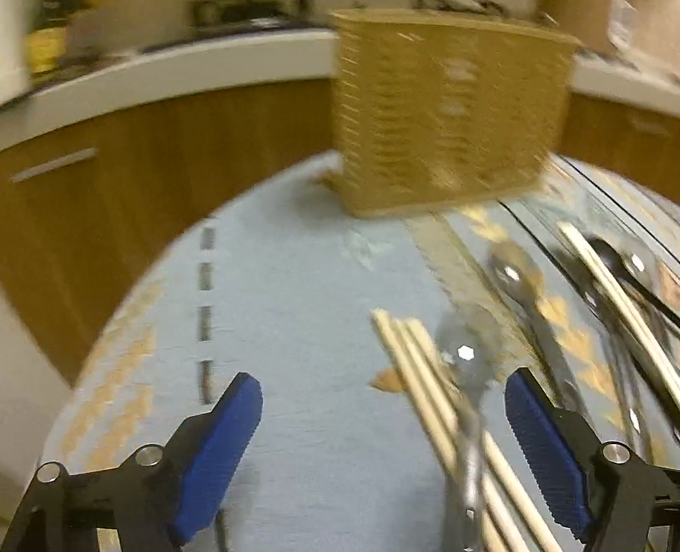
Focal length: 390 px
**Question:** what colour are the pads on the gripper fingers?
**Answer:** blue

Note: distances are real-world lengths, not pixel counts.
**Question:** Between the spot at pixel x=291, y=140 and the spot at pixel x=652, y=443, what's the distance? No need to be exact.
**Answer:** About 46cm apart.

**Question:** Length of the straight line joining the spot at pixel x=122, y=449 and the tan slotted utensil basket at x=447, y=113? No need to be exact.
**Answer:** About 28cm, straight-line.

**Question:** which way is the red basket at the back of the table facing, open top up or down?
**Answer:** basket's tan/yellow-brown, not red

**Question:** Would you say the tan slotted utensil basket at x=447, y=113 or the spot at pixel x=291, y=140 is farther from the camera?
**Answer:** The spot at pixel x=291, y=140.

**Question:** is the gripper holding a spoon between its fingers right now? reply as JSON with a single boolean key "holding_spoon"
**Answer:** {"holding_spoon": false}

